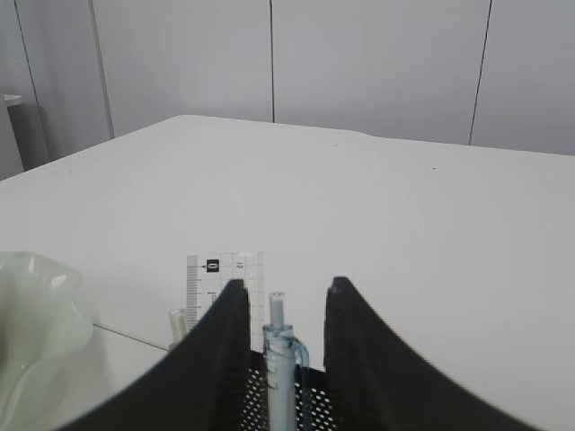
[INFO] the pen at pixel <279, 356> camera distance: 118 millimeters.
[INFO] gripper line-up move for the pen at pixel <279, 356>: 2 millimeters to the left; 14 millimeters down.
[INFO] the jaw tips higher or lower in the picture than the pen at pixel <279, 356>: Higher.
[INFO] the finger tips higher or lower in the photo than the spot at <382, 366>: Higher.
